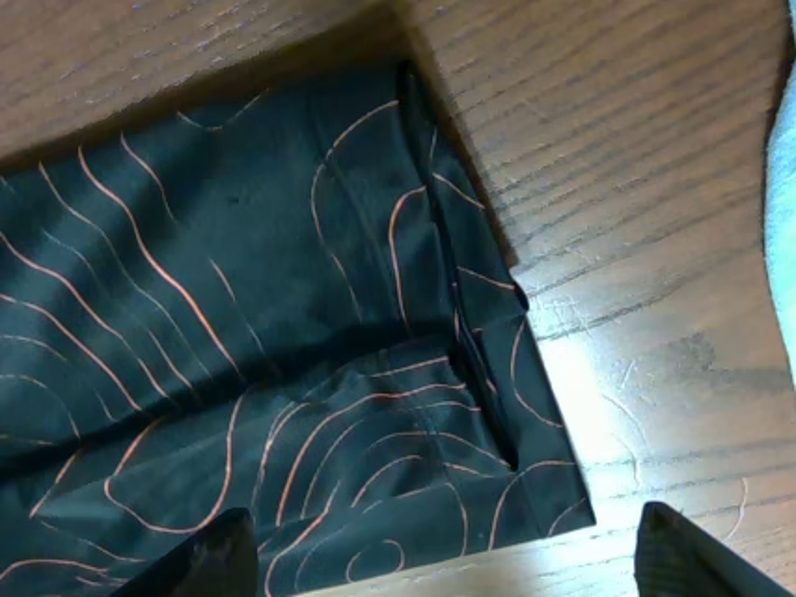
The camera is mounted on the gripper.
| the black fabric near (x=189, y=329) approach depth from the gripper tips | 8.8 cm |
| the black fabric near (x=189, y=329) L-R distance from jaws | 7.4 cm to the left |
